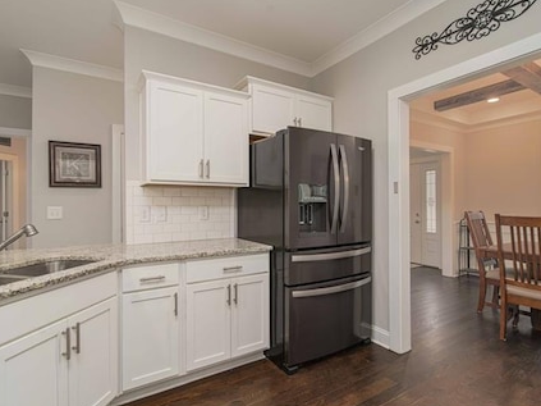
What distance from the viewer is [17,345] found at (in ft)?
3.84

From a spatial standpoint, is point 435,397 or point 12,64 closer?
point 435,397

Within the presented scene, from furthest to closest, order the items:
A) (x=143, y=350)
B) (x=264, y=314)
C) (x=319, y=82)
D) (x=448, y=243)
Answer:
(x=448, y=243), (x=319, y=82), (x=264, y=314), (x=143, y=350)

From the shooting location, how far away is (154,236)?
2.49 m

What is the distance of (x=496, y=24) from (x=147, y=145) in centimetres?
245

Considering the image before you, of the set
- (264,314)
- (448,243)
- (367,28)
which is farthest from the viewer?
(448,243)

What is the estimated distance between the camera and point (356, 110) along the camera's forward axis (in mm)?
2937

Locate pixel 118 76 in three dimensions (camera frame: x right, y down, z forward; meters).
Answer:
(-1.77, -1.46, 3.35)

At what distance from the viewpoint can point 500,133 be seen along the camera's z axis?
16.9ft

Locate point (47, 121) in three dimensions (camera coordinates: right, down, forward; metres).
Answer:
(-2.34, -0.86, 3.01)

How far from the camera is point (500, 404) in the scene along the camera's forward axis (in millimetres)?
1909

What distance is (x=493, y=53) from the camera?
1.98 m

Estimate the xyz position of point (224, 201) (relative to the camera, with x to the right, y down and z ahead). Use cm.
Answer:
(-45, -1, 284)

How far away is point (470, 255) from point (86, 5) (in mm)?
6165

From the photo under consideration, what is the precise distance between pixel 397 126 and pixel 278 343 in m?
2.00

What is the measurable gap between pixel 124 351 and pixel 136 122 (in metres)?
1.70

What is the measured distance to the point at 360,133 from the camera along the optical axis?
2890mm

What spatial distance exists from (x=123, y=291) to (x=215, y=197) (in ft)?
4.04

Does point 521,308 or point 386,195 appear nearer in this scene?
point 386,195

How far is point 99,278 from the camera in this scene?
161 cm

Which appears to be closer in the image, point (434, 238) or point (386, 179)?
point (386, 179)

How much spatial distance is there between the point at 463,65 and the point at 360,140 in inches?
32.9

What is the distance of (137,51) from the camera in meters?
2.41
